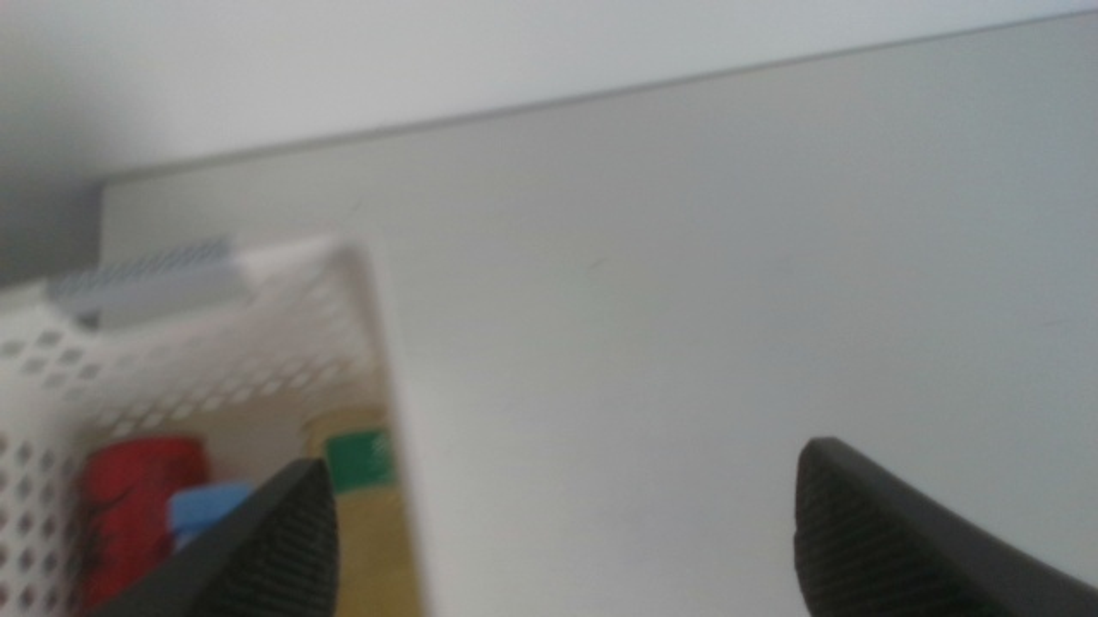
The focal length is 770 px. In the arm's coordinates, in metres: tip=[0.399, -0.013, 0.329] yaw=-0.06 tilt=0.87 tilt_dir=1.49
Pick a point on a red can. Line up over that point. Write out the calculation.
Red can: pixel (139, 499)
Spot straight below the gripper: below the image
Error right in the image ≈ -0.202 m
Error up in the image ≈ 0.073 m
Image right, in the arm's axes = (cos(yaw), sin(yaw)) = (cos(-0.06), sin(-0.06)) = (0.998, -0.060)
Image up, in the arm's axes = (-sin(yaw), cos(yaw)) = (0.060, 0.998)
Move = error right × image right + error up × image up = -0.202 × (0.998, -0.060) + 0.073 × (0.060, 0.998) = (-0.197, 0.085) m
New position = tip + move = (0.399, -0.013) + (-0.197, 0.085) = (0.202, 0.072) m
Length of the move = √((-0.197)² + 0.085²) = 0.215 m
Lined up before the move (within 0.02 m)? 0.215 ≥ 0.02, so no
